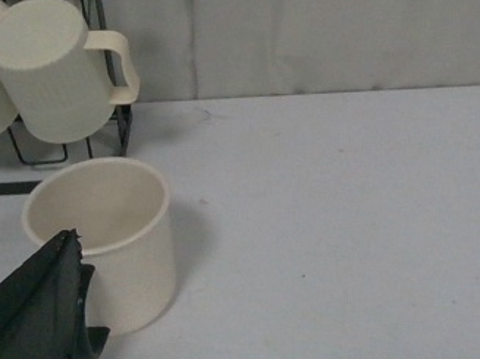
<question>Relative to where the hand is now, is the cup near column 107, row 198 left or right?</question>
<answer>left</answer>
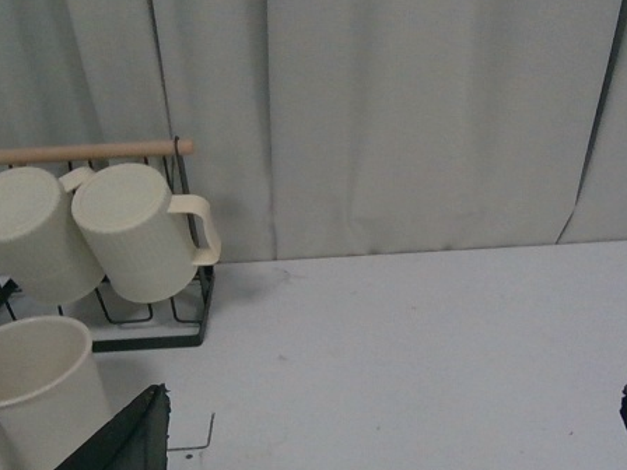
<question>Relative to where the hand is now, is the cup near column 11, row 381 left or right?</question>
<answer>left</answer>
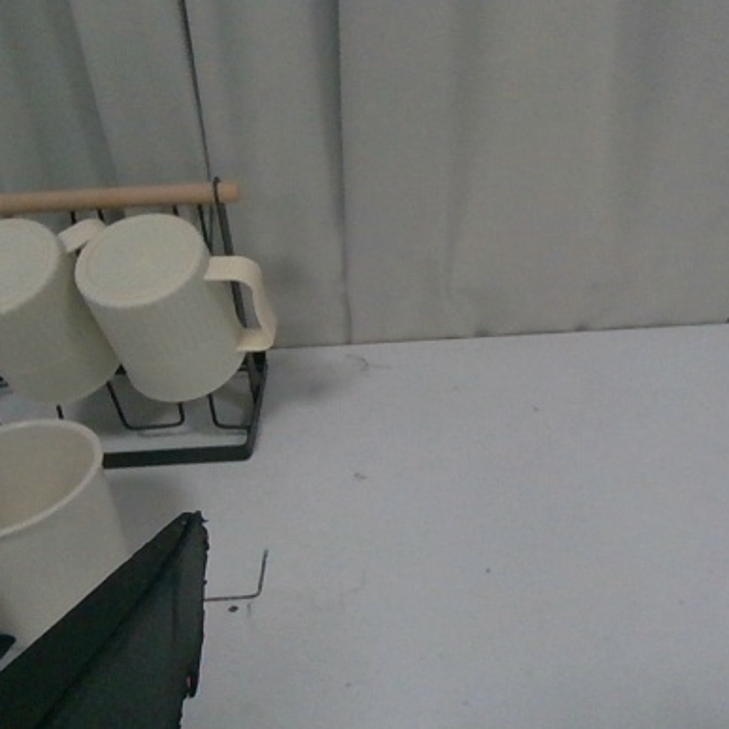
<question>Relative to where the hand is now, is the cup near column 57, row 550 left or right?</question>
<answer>left</answer>
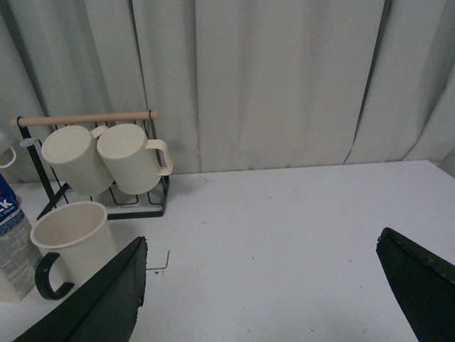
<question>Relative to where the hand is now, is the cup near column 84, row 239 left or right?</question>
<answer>left</answer>
